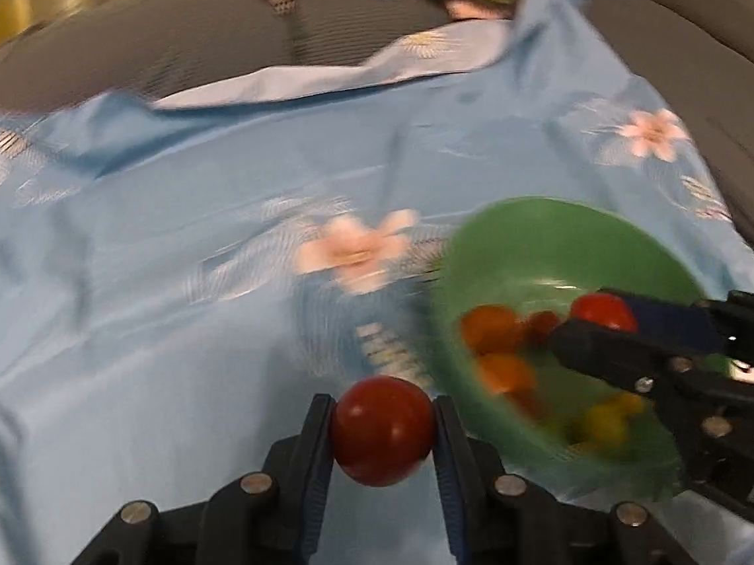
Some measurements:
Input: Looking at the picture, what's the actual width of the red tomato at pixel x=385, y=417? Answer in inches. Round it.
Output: 1 inch
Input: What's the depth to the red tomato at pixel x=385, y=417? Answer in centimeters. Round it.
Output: 10 centimeters
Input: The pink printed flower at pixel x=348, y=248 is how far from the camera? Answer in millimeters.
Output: 308 millimeters
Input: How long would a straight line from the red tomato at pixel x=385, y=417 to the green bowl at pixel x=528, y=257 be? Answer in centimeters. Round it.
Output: 23 centimeters
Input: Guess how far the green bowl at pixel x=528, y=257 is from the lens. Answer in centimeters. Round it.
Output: 29 centimeters
